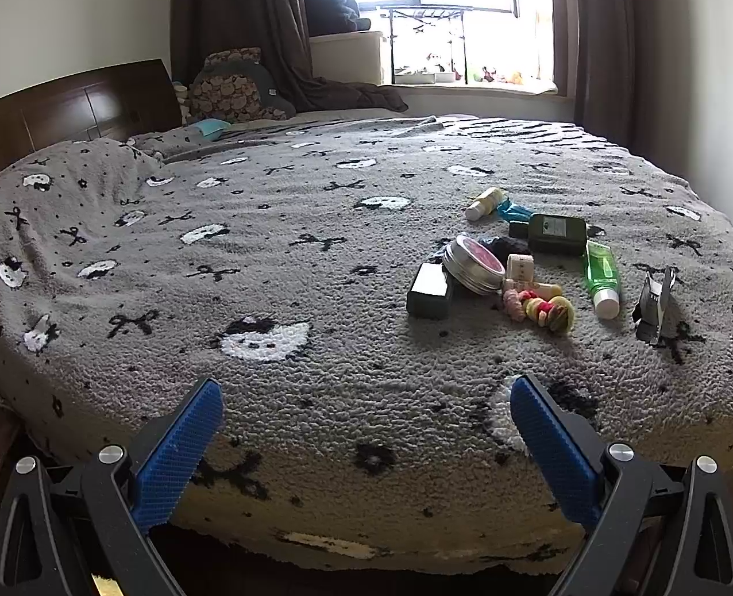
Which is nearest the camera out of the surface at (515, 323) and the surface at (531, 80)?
the surface at (515, 323)

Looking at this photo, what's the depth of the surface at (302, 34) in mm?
~1374 millimeters

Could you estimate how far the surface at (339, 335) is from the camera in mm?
~326 millimeters

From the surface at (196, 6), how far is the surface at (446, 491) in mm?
~2249 millimeters

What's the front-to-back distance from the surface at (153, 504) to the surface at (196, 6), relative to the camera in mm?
~1210 millimeters

